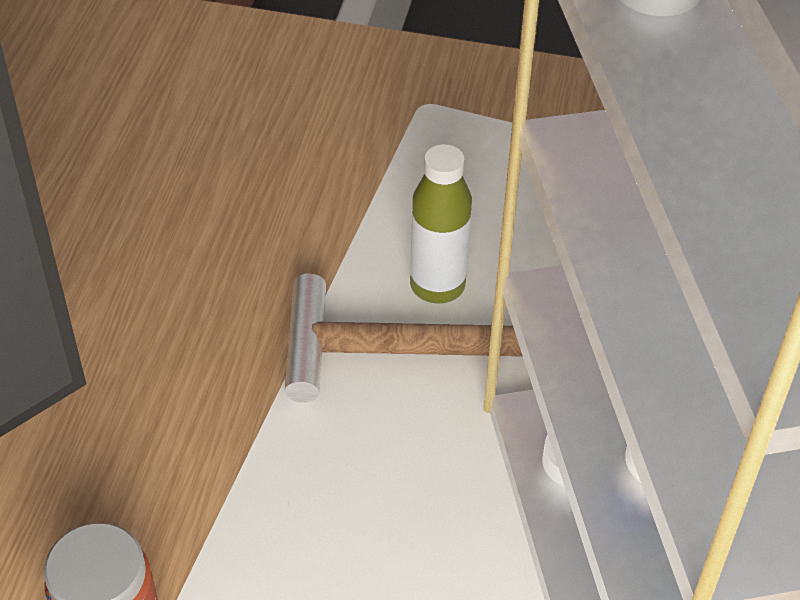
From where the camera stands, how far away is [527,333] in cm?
96.4

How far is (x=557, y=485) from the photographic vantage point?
3.463 ft

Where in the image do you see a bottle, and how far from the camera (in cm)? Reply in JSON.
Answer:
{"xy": [440, 227], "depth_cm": 111.8}

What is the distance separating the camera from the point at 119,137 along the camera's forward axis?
1.311 metres

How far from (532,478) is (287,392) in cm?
20.1

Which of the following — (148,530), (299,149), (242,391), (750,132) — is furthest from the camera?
(299,149)

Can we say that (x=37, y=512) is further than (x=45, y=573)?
Yes

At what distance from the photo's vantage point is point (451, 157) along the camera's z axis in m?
1.094

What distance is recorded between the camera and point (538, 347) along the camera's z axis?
0.956m

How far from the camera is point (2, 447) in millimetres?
1091

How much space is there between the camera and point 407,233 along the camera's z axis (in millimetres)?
1238

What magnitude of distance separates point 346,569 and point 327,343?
0.192 metres

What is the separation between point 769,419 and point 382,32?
92.7 cm

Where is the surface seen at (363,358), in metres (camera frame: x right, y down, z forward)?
(-0.029, 0.047, 1.150)

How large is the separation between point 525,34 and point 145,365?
0.463 meters

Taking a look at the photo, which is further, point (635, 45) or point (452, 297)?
point (452, 297)

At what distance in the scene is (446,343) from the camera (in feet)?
3.723

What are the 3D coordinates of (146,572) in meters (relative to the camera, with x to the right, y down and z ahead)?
(-0.164, 0.176, 0.933)
